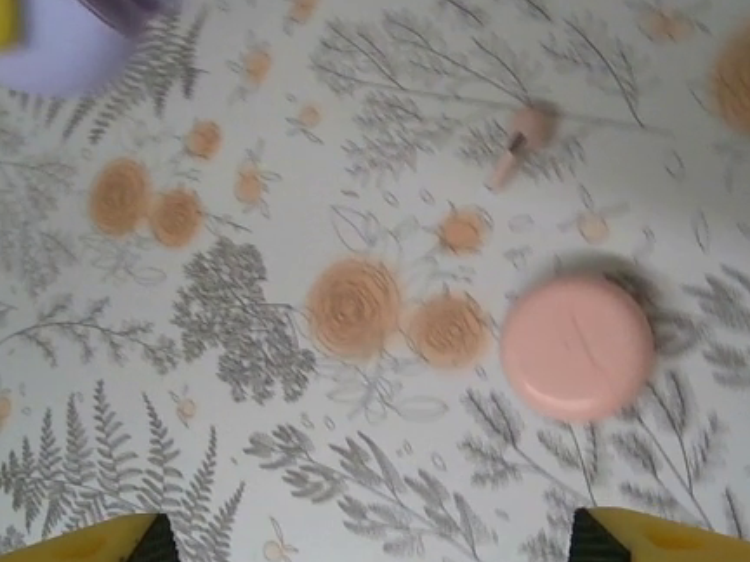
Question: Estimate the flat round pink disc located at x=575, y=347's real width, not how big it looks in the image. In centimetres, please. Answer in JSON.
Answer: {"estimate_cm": 4.8}

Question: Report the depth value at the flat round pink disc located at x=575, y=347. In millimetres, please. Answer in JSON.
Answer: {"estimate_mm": 217}

